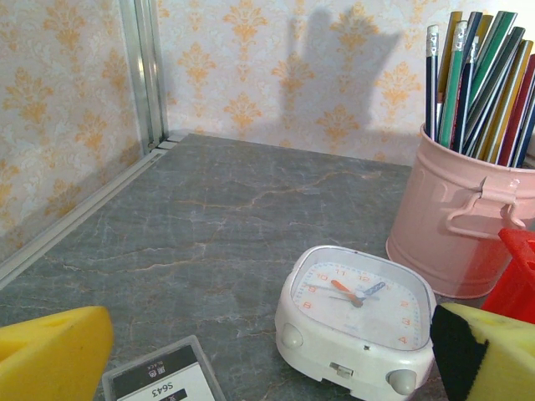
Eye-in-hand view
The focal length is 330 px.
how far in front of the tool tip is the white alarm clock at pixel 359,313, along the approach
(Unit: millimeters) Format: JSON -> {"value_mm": 80}
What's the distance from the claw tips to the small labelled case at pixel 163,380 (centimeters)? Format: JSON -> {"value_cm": 12}
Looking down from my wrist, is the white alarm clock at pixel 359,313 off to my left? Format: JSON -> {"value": false}
